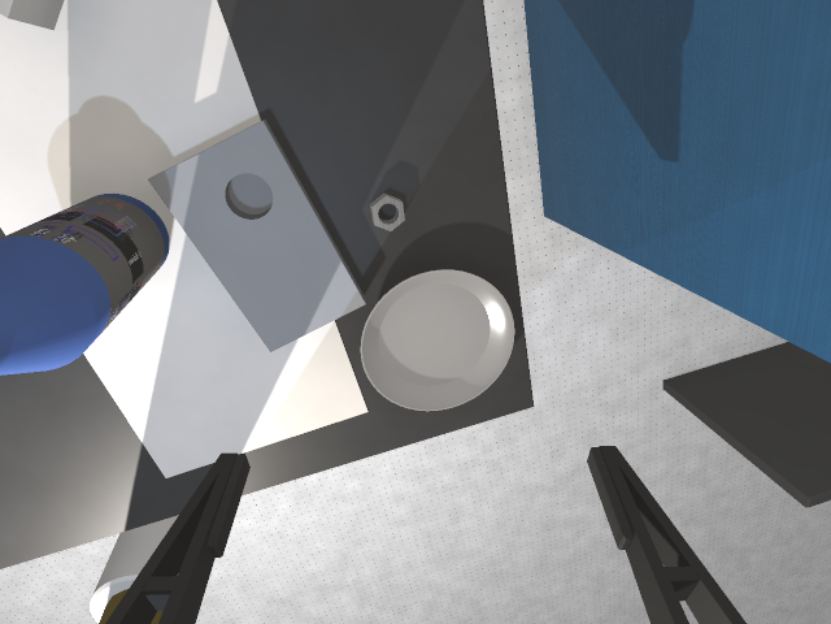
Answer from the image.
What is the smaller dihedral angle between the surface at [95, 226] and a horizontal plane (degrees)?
~90 degrees.
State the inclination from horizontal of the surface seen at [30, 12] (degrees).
~90 degrees.
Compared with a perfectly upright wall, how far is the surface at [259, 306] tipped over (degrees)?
~90 degrees.
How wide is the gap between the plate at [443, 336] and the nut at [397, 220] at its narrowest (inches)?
~1.7 inches.
